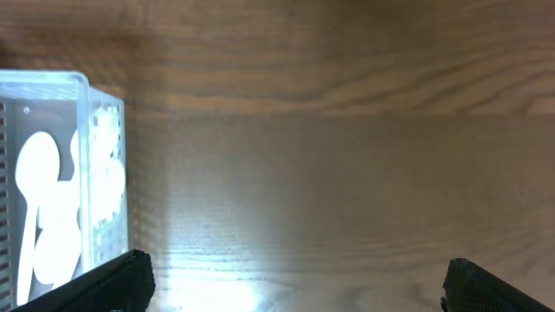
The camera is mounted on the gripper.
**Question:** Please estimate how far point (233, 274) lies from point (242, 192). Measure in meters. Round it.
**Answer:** 0.09

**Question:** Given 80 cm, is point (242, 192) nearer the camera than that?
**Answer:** Yep.

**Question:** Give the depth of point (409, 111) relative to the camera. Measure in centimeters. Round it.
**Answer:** 34

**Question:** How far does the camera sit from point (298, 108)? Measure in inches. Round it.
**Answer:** 13

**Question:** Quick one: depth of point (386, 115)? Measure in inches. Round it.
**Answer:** 13

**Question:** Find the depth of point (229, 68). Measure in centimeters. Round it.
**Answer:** 33

